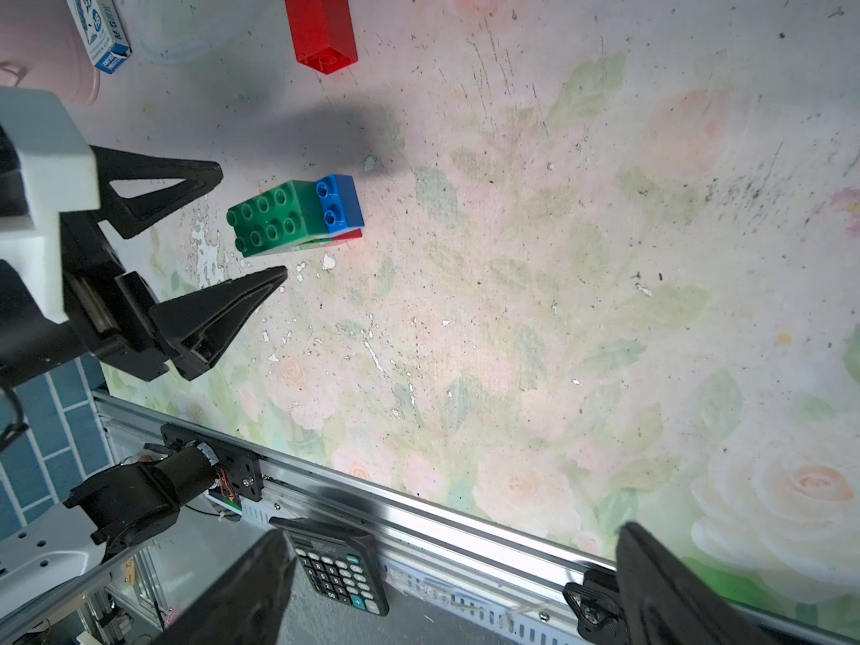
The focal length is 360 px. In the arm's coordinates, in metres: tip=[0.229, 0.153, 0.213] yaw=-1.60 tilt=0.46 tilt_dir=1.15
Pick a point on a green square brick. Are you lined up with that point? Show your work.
Green square brick: pixel (276, 220)
Where the gripper would land: (559, 329)
Gap right in the image ≈ -0.171 m
Gap up in the image ≈ 0.072 m
Image right, in the arm's axes = (cos(yaw), sin(yaw)) = (cos(-1.60), sin(-1.60)) = (-0.029, -1.000)
Image up, in the arm's axes = (-sin(yaw), cos(yaw)) = (1.000, -0.029)
Move = gap right × image right + gap up × image up = -0.171 × (-0.029, -1.000) + 0.072 × (1.000, -0.029) = (0.077, 0.169) m
Goal = tip + move = (0.229, 0.153) + (0.077, 0.169) = (0.306, 0.322) m
Length of the move = √(0.077² + 0.169²) = 0.186 m
Lined up (within 0.02 m)? 0.186 ≥ 0.02, so no
